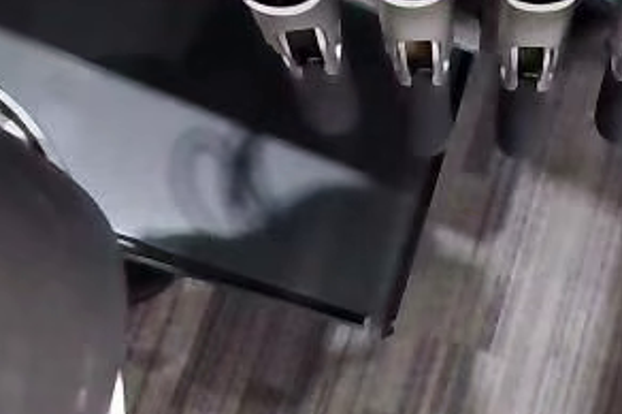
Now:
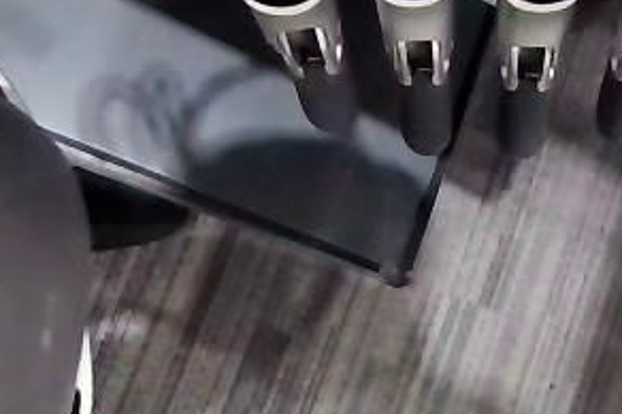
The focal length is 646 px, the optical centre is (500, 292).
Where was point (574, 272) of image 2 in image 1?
[576, 310]
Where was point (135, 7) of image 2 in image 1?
[104, 74]
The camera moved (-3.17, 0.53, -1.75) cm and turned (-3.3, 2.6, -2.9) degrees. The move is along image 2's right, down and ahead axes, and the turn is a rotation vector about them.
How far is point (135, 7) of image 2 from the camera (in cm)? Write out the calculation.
In image 1: (104, 74)
Lens distortion: small
Without the rotation = (104, 74) rotated by (3.3, -2.6, 2.9) degrees = (66, 3)
Shift in x = 66 − 135 = -69 px
Pixels from centre = 66 − 500 = -434 px
Depth = (focal length × move right − pixels from centre × move ahead) ÷ shift = (646 × (-3.17) − (-434) × (-1.75)) ÷ (-69) = (-2047.82 − 759.5) ÷ (-69) = -2807.32 ÷ (-69) = 40.7 cm
